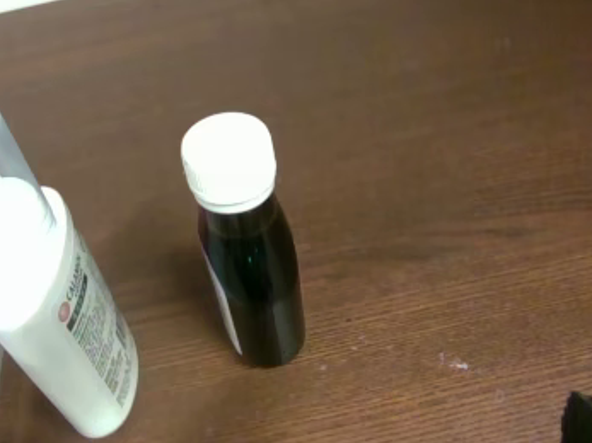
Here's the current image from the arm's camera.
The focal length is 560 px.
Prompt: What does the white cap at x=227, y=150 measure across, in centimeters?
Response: 2.9 cm.

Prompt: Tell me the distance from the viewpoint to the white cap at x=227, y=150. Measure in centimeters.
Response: 17.8 cm.

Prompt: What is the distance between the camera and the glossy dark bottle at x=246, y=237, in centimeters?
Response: 19.1 cm.

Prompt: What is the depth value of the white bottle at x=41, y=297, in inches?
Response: 6.6 in.

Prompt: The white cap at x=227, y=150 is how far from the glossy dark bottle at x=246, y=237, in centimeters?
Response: 3.2 cm.

